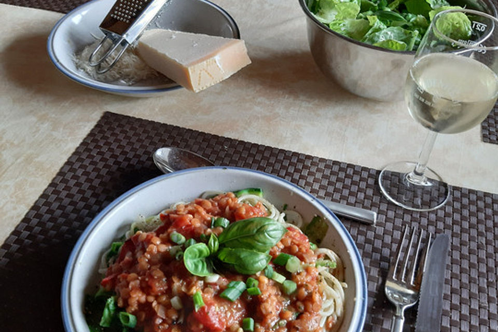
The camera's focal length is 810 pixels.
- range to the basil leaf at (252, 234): 57.6 centimetres
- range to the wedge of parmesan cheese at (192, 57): 77.9 centimetres
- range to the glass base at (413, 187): 72.3 centimetres
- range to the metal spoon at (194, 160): 70.8 centimetres
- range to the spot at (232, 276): 58.7 centimetres
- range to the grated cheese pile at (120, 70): 81.2 centimetres
